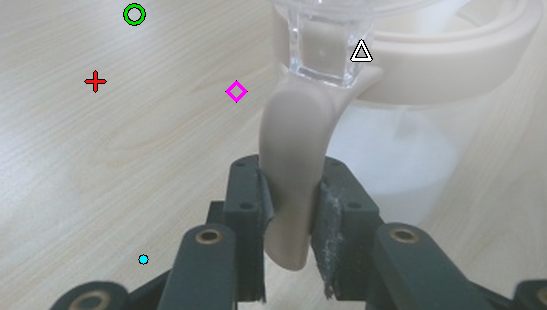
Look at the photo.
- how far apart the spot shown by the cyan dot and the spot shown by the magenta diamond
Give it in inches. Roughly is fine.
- 5 inches
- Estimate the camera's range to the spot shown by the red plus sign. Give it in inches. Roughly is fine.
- 10 inches
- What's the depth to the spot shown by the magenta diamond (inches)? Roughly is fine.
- 9 inches
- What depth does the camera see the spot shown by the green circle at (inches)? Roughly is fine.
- 13 inches
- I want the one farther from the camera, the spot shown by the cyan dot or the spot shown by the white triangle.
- The spot shown by the cyan dot
